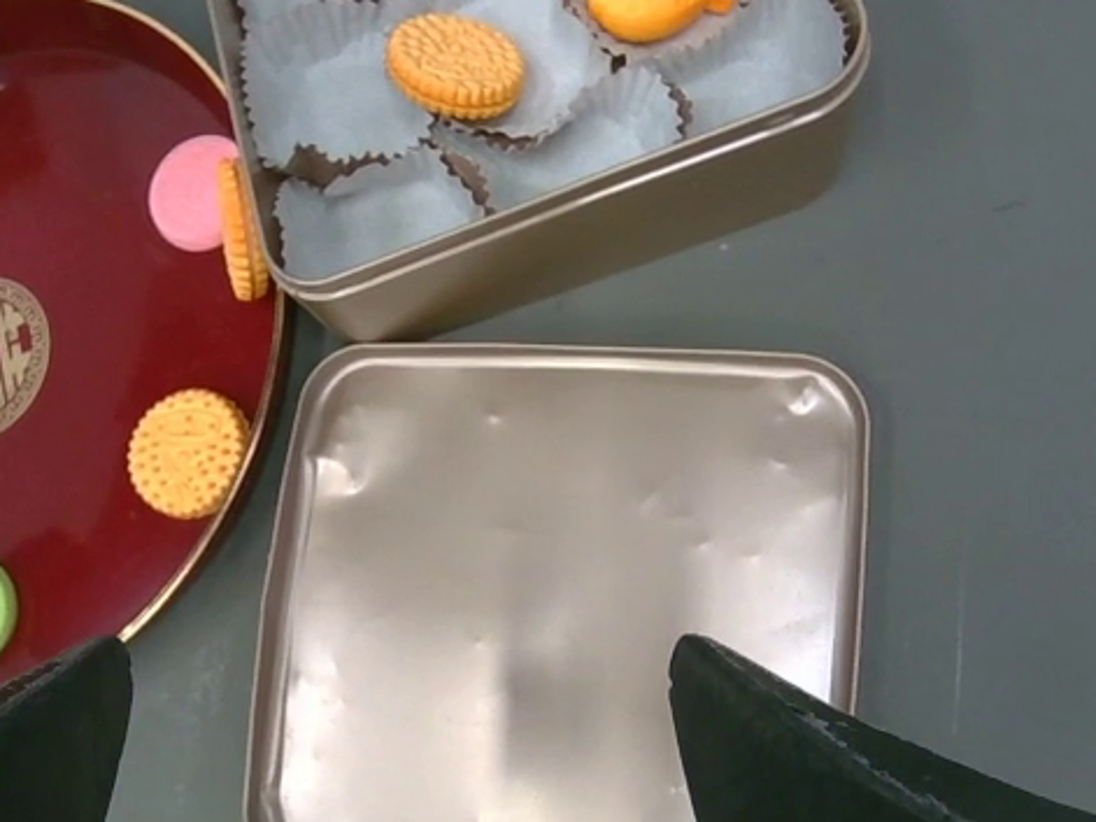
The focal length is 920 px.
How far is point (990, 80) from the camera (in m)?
0.28
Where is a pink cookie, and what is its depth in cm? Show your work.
Pixel: (180, 199)
Edge pixels: (180, 247), (199, 136)
Apparent size = √((199 − 180)² + (247 − 136)²) = 113 px
True size ≈ 4.4 cm
Distance from the camera = focal length × true size / apparent size = 920 × 4.4 / 113 = 35.8 cm
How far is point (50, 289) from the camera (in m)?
0.38
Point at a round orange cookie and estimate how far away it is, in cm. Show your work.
Pixel: (459, 66)
Edge pixels: (386, 47), (523, 86)
Apparent size = √((523 − 386)² + (86 − 47)²) = 142 px
True size ≈ 5.0 cm
Distance from the camera = focal length × true size / apparent size = 920 × 5.0 / 142 = 32.4 cm
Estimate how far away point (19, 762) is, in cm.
10.6
